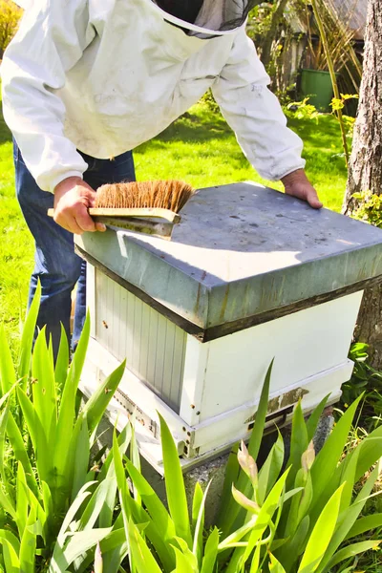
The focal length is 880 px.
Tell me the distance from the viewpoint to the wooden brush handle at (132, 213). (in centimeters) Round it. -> 180 centimeters
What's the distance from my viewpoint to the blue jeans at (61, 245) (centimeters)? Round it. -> 253 centimeters
